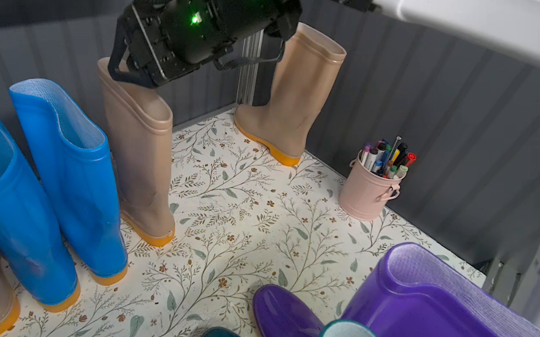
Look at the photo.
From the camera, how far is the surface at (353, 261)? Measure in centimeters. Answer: I'd estimate 57.5 centimeters.
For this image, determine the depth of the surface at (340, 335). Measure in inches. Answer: Roughly 7.3 inches from the viewpoint.
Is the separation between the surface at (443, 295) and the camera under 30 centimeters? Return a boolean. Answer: true
